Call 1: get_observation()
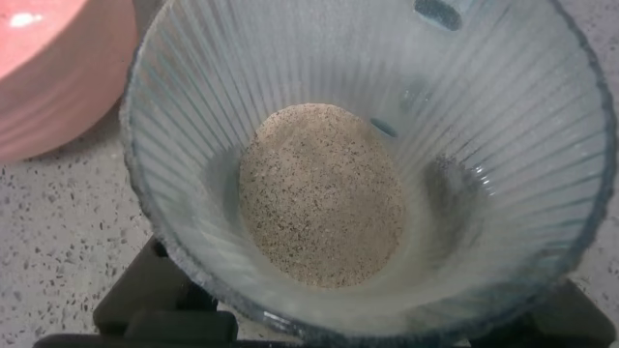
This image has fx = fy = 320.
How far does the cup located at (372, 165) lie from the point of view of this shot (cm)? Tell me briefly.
About 16.4 centimeters from the camera.
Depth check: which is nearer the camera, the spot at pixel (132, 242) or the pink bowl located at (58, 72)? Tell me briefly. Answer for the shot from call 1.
the pink bowl located at (58, 72)
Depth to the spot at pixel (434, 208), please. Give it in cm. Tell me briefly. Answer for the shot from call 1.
Maybe 13.7 centimeters.
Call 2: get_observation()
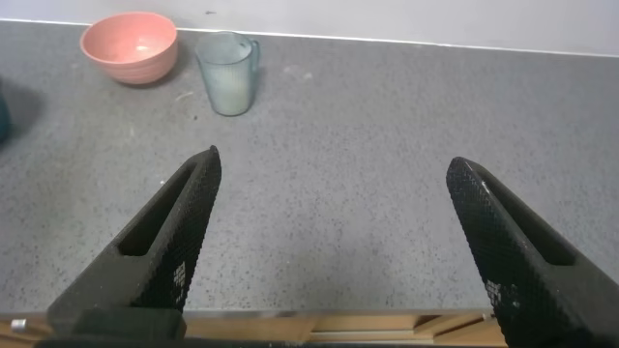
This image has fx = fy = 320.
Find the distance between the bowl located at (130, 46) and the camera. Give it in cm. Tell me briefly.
About 56.1 centimeters.
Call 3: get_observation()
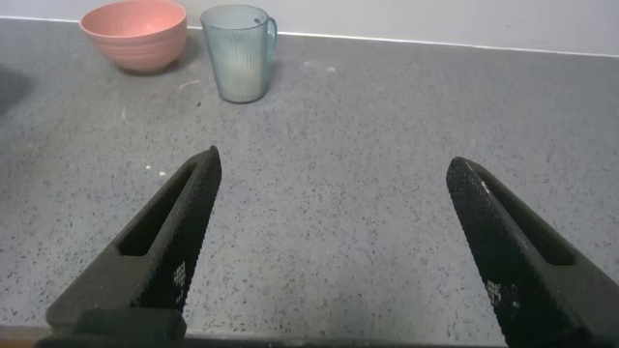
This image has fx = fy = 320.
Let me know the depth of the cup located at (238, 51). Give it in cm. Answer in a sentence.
The depth is 38.8 centimeters.
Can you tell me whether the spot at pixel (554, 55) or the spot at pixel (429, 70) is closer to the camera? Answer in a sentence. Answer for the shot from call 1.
I'd say the spot at pixel (554, 55).
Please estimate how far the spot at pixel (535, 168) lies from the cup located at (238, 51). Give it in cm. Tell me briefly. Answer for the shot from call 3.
approx 39.7 centimeters
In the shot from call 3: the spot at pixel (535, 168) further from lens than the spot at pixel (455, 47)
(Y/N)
N.
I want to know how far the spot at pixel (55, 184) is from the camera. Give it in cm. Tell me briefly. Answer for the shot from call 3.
Roughly 33.2 centimeters.
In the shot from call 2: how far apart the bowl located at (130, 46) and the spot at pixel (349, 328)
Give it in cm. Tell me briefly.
Around 58.8 centimeters, point to point.
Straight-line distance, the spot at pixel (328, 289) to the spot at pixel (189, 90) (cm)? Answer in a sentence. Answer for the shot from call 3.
I get 35.8 centimeters.
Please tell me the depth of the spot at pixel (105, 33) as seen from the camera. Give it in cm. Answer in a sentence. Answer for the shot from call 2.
The spot at pixel (105, 33) sits about 53.3 centimeters away.
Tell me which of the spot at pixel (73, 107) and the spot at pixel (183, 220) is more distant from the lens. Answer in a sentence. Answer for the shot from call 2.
It would be the spot at pixel (73, 107).
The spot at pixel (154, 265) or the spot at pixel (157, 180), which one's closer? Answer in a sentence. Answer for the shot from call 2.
The closer one is the spot at pixel (154, 265).
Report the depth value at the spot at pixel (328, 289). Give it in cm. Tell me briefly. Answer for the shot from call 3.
Estimated at 27.0 centimeters.
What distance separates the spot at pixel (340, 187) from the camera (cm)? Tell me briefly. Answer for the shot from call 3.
Around 35.1 centimeters.
